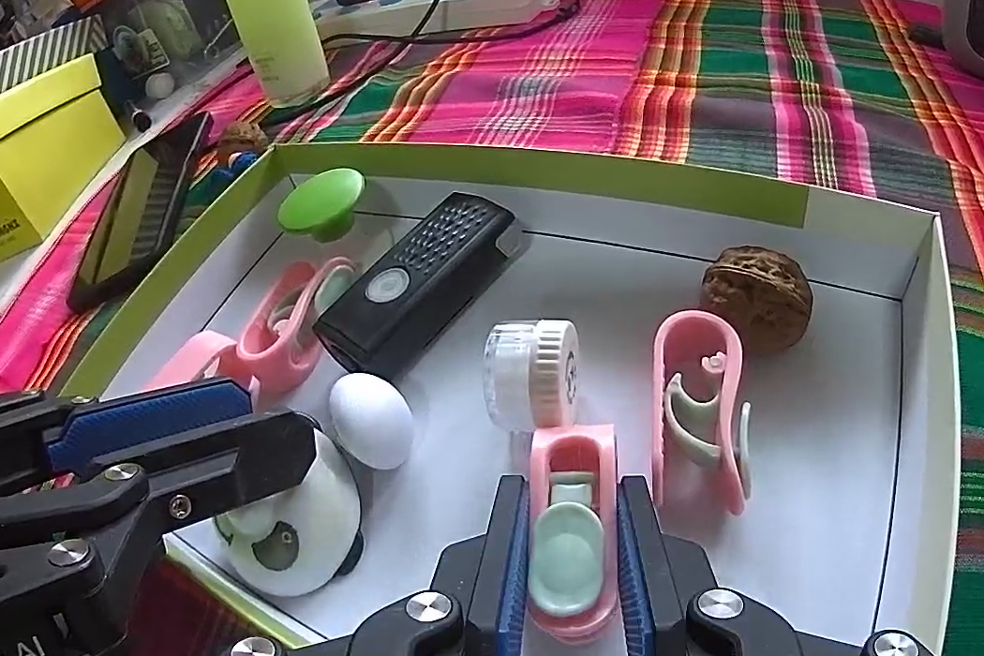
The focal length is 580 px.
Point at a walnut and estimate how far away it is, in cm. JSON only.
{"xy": [758, 296], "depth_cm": 13.9}
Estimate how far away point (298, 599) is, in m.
0.13
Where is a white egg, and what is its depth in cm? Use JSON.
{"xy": [371, 421], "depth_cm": 13.4}
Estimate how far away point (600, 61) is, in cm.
28.5
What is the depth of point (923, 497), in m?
0.10
